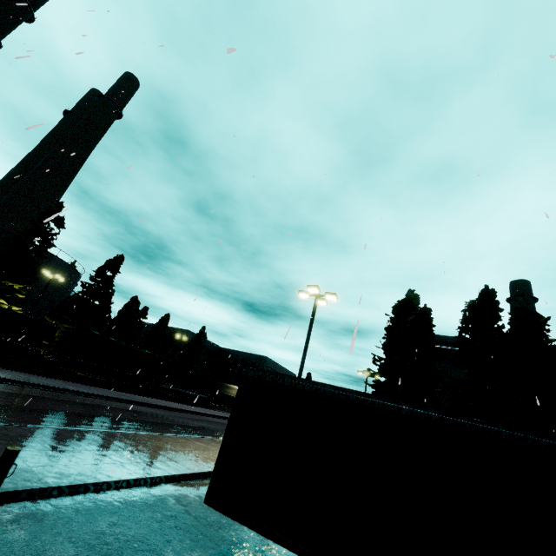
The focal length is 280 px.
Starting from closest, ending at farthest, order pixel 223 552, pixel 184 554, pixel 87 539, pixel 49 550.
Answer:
pixel 49 550, pixel 87 539, pixel 184 554, pixel 223 552

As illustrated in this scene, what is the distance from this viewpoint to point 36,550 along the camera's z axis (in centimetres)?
450

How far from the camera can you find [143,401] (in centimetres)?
2814

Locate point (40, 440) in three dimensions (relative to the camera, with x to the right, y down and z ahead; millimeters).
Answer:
(-7619, 5195, 8914)

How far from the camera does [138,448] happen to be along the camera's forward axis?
11.2 meters

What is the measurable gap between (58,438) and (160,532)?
6.12 m

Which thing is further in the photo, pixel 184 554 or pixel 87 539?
pixel 184 554

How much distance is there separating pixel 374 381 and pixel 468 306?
9.70 metres

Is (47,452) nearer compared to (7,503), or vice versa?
(7,503)

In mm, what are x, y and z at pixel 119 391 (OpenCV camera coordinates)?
(-18303, 13088, 32094)

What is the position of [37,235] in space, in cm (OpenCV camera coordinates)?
(-3016, -529, 3491)

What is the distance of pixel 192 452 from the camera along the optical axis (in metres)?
13.2

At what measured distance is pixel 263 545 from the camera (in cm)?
682

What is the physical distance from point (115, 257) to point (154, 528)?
43.1m

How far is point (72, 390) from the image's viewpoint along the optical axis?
21.7m

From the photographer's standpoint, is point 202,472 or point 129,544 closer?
point 129,544

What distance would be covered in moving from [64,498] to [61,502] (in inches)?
12.4

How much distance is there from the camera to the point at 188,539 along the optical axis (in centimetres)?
612

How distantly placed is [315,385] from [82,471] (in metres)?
7.06

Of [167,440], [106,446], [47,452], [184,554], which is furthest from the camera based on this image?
[167,440]

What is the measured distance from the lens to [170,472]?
952 centimetres

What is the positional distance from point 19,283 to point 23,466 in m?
35.9

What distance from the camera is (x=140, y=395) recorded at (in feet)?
113
